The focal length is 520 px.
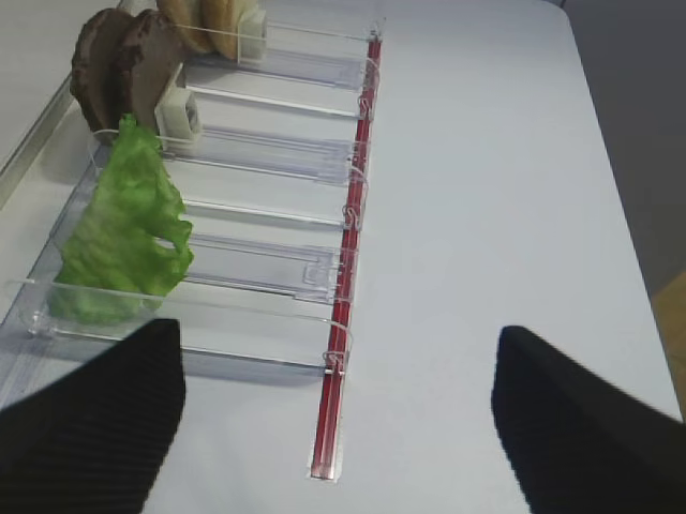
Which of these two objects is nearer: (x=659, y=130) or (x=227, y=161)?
(x=227, y=161)

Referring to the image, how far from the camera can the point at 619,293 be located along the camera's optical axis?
0.35 metres

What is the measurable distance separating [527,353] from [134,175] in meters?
0.22

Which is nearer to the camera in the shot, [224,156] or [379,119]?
[224,156]

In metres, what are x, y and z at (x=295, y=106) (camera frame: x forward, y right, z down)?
(0.429, -0.042, -0.110)

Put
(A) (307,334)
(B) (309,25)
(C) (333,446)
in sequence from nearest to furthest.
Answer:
(C) (333,446), (A) (307,334), (B) (309,25)

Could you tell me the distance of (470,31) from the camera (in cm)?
51.9

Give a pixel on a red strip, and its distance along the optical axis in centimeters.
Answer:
(349,288), 33.1 centimeters

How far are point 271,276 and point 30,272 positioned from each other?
5.64 inches

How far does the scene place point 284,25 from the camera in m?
0.49

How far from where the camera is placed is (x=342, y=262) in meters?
0.34

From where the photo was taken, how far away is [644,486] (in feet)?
0.22

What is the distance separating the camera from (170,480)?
0.843ft

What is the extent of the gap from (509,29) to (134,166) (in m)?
0.42

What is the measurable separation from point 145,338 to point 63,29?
1.493 ft

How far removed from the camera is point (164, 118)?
352 mm

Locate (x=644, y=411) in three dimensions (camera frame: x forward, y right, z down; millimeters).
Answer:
(82, 46, 27)

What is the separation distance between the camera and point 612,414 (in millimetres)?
80
